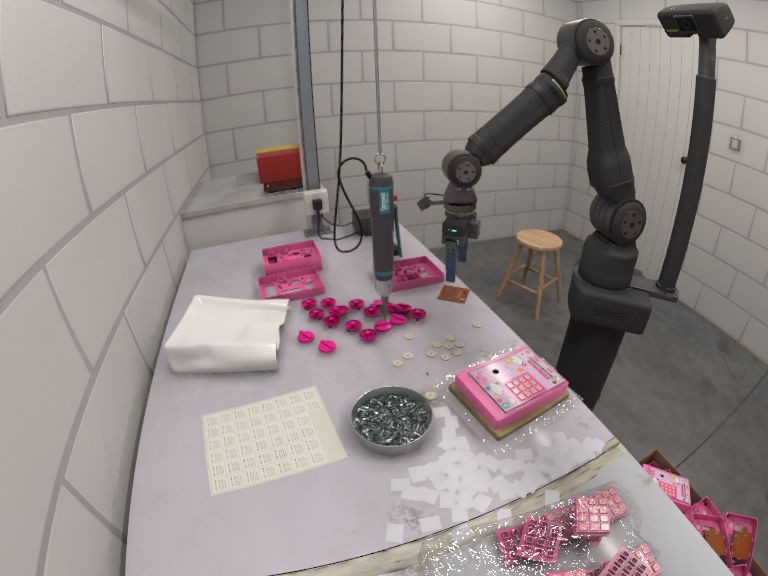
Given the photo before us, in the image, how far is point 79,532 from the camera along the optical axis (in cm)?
32.3

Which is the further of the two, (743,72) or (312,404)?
(743,72)

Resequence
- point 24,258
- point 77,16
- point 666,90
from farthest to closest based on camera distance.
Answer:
1. point 666,90
2. point 77,16
3. point 24,258

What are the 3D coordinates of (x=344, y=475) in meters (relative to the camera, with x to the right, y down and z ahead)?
(-0.063, 0.299, 0.548)

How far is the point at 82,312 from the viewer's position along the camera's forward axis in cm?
52.1

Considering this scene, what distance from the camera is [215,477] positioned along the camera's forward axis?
531mm

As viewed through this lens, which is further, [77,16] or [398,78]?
[398,78]

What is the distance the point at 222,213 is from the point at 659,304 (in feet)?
9.239

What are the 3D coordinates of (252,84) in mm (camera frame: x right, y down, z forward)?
(-846, -1309, 2080)

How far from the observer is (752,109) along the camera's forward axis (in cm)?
132.7

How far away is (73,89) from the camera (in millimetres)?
488

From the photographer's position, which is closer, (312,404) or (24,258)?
(24,258)

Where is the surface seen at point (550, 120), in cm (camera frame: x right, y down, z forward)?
(146.2, -147.0, 286.1)

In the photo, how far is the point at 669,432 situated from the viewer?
1313 millimetres

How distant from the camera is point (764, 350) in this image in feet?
5.071

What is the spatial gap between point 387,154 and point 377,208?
221.4 cm

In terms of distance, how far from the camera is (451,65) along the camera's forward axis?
2405mm

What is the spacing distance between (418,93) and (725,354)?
277.0 centimetres

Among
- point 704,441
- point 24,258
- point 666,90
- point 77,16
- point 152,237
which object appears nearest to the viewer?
point 24,258

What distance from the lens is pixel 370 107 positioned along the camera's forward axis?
94.46 inches

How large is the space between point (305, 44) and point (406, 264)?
84.0cm

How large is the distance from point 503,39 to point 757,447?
3167 mm

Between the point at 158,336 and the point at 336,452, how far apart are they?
0.647 m
